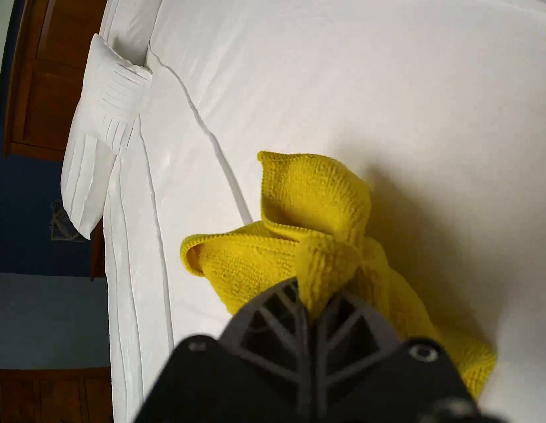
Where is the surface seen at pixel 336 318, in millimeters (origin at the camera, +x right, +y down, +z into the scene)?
(18, 31, 93)

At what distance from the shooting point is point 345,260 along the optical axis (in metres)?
0.104

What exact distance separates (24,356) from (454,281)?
2.669 m

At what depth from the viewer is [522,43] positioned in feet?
0.369

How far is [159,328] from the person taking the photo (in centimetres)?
51.2

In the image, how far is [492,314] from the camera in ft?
0.373

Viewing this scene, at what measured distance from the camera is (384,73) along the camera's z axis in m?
0.179

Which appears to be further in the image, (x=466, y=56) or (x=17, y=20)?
(x=17, y=20)

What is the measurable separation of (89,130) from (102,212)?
0.408 m

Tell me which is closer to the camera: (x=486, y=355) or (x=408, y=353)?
(x=408, y=353)

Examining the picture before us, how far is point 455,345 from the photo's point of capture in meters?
0.115

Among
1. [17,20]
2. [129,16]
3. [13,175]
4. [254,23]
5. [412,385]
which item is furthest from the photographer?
[13,175]

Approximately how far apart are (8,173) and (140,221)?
1.799m

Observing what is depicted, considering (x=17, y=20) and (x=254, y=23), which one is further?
(x=17, y=20)

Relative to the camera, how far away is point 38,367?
193.9 cm

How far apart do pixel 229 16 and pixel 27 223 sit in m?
2.399

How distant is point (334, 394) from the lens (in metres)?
0.064

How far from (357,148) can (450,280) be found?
94mm

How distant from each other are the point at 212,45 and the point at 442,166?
1.566ft

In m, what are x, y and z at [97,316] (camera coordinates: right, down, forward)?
(-1.321, 0.788, 2.406)

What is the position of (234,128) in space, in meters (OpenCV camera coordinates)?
(-0.045, -0.095, 0.366)

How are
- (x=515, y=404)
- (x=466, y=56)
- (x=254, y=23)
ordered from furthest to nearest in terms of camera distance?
(x=254, y=23)
(x=466, y=56)
(x=515, y=404)

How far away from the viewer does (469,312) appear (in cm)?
12.1
